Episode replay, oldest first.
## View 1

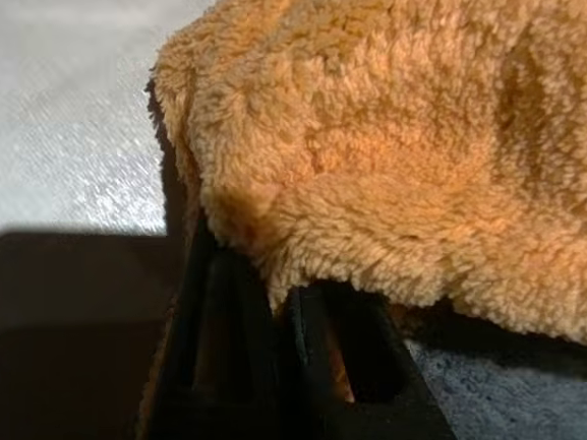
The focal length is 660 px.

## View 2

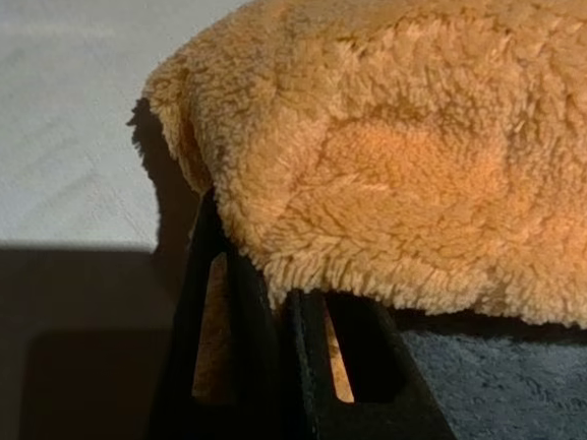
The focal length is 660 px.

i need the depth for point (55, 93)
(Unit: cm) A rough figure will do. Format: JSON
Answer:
{"answer_cm": 15}
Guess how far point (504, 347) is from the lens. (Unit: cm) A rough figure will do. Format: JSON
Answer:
{"answer_cm": 16}
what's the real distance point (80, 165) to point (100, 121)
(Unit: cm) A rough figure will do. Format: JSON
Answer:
{"answer_cm": 1}
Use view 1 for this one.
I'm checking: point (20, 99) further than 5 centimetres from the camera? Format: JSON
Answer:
{"answer": true}
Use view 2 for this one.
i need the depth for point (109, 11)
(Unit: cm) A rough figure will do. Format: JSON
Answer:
{"answer_cm": 15}
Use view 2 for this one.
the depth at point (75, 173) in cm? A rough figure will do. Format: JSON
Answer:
{"answer_cm": 15}
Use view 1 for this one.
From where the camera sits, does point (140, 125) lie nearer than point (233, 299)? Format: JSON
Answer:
{"answer": false}
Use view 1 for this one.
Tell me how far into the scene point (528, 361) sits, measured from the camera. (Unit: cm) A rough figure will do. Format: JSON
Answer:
{"answer_cm": 14}
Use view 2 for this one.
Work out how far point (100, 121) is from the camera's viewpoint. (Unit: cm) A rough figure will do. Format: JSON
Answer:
{"answer_cm": 15}
